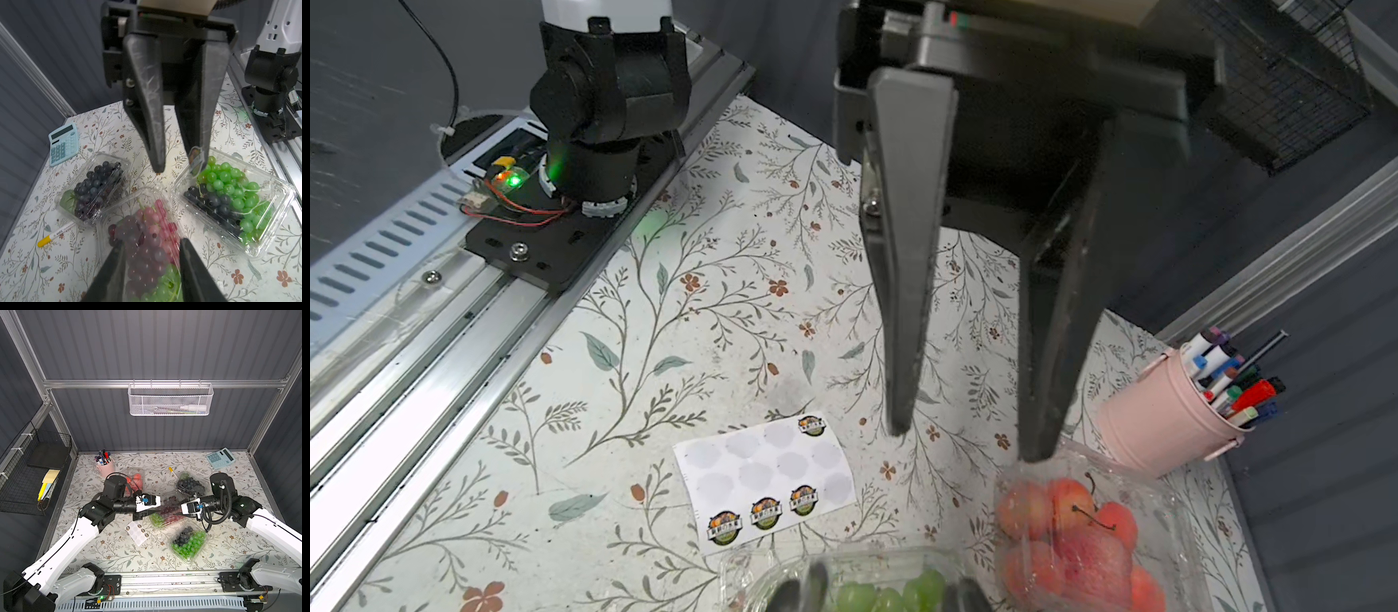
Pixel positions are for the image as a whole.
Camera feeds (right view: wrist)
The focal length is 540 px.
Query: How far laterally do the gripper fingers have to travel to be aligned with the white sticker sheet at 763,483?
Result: 8.5cm left to line up with the white sticker sheet at 763,483.
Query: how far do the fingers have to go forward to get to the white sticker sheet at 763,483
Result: 21.4cm or so.
